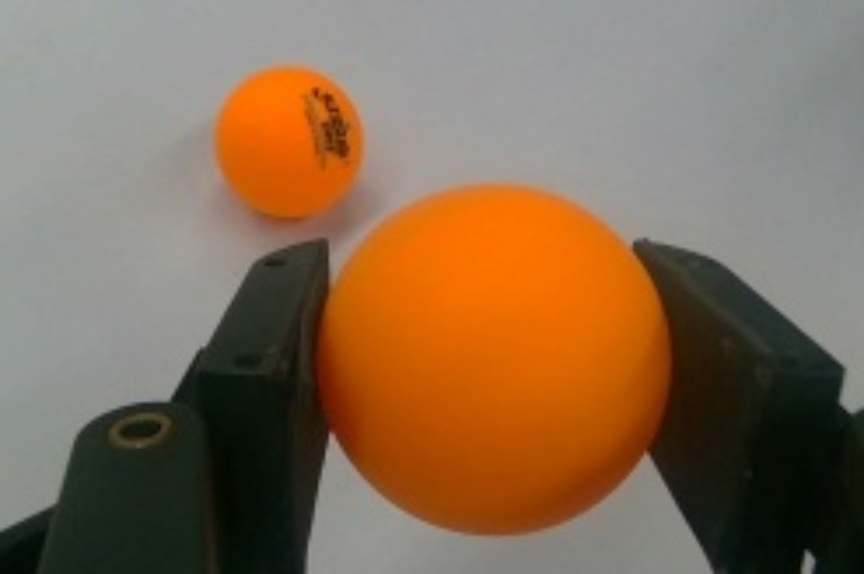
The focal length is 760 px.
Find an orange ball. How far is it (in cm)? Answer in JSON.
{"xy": [491, 362], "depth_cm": 7.9}
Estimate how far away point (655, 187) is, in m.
0.24
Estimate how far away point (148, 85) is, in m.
0.24
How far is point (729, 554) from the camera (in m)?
0.08
